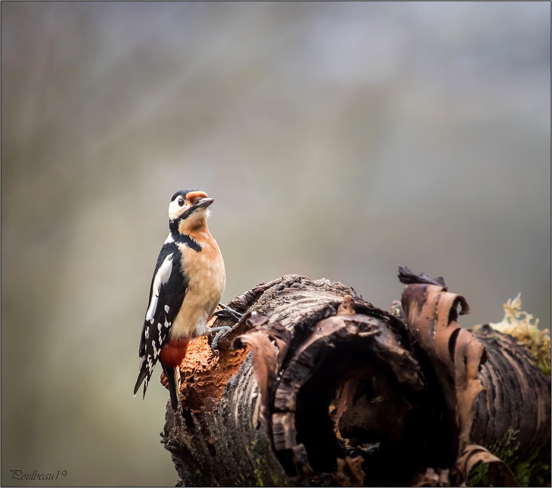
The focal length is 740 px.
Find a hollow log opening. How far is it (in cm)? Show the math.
Pixel: (368, 418)
Edge pixels: (305, 383), (448, 464)
Size in pixels = √((448 - 305)² + (464 - 383)²) = 164 px
Physical size ≈ 14.2 cm
Depth = focal length · physical size / size in pixels = 740 · 14.2 / 164 = 64.1 cm
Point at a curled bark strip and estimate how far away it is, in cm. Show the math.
Pixel: (447, 350)
Edge pixels: (425, 284), (468, 440)
Size in pixels = √((468 - 425)² + (440 - 284)²) = 162 px
Physical size ≈ 13.2 cm
Depth = focal length · physical size / size in pixels = 740 · 13.2 / 162 = 60.3 cm
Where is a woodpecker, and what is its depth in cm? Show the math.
Pixel: (182, 291)
Edge pixels: (173, 408), (201, 192)
Size in pixels = √((201 - 173)² + (408 - 192)²) = 218 px
Physical size ≈ 24.3 cm
Depth = focal length · physical size / size in pixels = 740 · 24.3 / 218 = 82.5 cm
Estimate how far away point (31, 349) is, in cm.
102.4
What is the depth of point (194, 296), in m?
0.83
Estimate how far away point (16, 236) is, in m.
1.02
